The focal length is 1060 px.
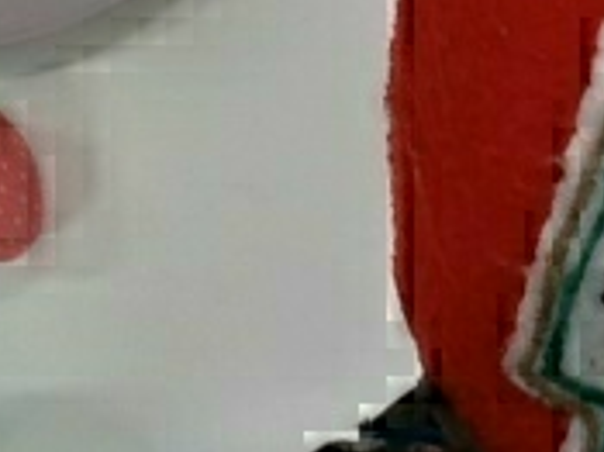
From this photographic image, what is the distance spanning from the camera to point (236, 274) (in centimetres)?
38.4

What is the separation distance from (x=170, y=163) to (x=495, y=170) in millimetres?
278

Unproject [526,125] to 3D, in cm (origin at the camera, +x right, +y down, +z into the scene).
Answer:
(2.6, -1.2, 12.1)

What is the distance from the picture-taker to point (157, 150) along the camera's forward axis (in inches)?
15.54

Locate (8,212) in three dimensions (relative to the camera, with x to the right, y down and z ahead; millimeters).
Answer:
(-100, -5, 380)

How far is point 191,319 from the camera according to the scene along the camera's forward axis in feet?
1.258

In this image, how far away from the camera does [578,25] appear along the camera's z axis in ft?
0.383

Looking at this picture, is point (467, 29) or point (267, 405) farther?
point (267, 405)

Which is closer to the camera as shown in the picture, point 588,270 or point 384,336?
point 588,270

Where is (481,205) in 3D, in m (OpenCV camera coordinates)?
(0.022, -0.003, 0.127)

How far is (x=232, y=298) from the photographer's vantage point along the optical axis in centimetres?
38.3

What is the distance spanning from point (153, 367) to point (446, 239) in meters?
0.265

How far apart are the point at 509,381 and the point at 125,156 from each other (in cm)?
28.2

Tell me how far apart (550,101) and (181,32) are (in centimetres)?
29.4

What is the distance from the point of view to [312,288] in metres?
0.379

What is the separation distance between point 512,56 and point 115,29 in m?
0.299

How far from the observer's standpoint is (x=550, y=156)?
4.76 inches

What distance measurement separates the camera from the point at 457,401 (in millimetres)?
138

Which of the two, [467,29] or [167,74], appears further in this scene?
[167,74]

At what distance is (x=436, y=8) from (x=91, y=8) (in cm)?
28.7

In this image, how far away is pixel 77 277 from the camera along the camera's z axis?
391 millimetres
